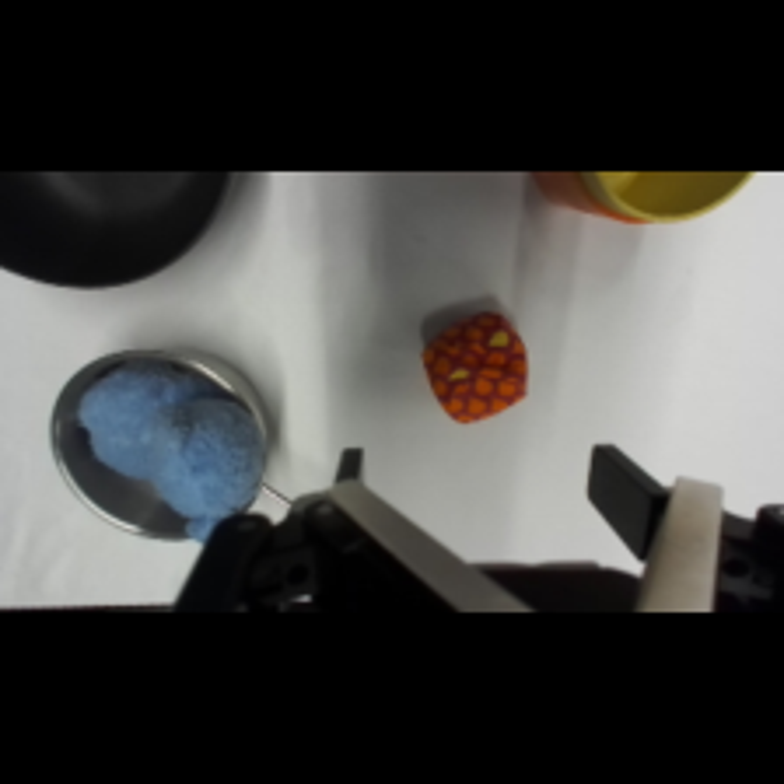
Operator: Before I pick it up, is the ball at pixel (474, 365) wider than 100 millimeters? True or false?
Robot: false
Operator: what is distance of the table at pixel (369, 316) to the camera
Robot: Maybe 289 millimeters.
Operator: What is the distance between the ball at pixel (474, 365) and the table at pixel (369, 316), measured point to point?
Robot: roughly 85 millimeters
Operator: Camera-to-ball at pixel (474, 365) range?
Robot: The depth is 246 millimeters.
